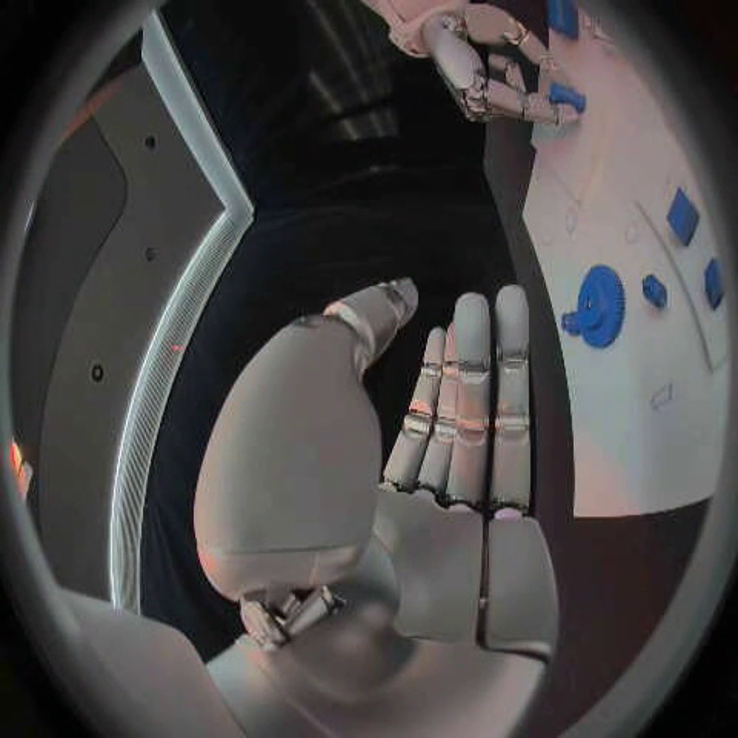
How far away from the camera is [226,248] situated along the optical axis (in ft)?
3.48

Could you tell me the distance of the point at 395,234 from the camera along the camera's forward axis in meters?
0.65

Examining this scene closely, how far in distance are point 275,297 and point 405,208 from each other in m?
0.57

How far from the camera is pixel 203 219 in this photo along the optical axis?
96.3 cm

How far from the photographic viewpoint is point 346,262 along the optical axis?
2.310 feet

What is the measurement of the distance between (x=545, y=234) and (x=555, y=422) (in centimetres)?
21.5

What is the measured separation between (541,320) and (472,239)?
0.34 metres

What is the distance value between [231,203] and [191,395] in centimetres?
108.4

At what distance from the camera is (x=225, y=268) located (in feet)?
3.45

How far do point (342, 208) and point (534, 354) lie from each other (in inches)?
35.83

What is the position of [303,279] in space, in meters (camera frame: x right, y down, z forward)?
(-0.264, -0.279, 0.757)

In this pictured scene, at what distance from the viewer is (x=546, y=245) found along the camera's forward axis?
21.5cm

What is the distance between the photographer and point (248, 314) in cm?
79.7

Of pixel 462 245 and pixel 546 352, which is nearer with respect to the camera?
pixel 546 352

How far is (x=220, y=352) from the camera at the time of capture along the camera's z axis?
0.77m

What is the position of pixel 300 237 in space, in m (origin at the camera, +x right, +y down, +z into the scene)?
(-0.337, -0.498, 0.882)

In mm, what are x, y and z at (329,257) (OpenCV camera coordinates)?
(-161, -343, 751)

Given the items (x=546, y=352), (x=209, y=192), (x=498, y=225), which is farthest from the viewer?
(x=209, y=192)

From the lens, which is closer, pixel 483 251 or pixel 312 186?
pixel 483 251

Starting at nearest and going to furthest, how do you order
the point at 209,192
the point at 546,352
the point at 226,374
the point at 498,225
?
1. the point at 546,352
2. the point at 498,225
3. the point at 226,374
4. the point at 209,192

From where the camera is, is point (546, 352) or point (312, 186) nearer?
point (546, 352)

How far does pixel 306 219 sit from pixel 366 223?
1.315 feet

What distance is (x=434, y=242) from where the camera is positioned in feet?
1.85
